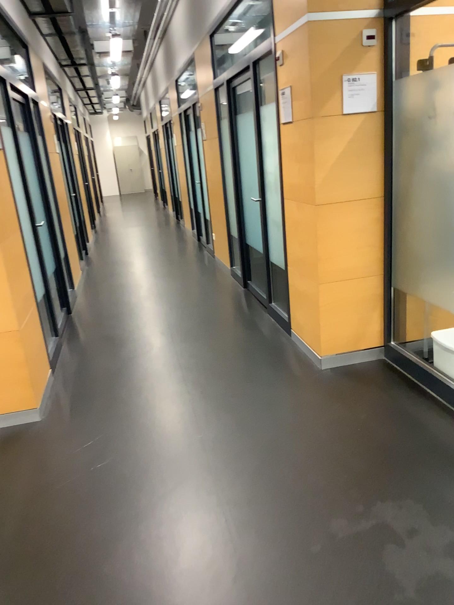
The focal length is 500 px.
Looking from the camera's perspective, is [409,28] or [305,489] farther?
[409,28]

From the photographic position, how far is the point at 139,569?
1.84m

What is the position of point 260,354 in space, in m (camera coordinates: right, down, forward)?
(0.25, 0.43, 3.66)

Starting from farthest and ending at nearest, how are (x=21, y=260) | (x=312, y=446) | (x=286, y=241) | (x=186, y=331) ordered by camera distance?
(x=186, y=331)
(x=286, y=241)
(x=21, y=260)
(x=312, y=446)

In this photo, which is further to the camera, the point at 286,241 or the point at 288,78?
the point at 286,241

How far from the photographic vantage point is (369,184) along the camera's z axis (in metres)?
3.05

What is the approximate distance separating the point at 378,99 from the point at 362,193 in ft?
1.78

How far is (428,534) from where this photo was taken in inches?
74.5

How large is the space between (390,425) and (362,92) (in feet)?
6.15

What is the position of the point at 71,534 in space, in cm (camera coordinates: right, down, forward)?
(-64, 98, 205)

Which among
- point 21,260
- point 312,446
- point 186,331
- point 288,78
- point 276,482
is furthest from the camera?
point 186,331

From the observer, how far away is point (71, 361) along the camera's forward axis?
12.5ft

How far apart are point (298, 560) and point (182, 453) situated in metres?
0.87

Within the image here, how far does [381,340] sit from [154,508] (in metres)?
1.95

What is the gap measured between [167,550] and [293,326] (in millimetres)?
1996

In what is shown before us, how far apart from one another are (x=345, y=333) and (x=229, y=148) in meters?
2.48

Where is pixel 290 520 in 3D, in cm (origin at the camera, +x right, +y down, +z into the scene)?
(26, 90, 202)

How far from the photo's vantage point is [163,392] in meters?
3.20

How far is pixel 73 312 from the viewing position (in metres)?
4.98

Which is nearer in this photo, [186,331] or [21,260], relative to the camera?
[21,260]

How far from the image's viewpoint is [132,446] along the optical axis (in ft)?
8.65

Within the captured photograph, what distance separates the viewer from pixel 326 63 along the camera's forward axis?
9.25 ft

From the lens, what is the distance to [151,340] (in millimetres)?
4070
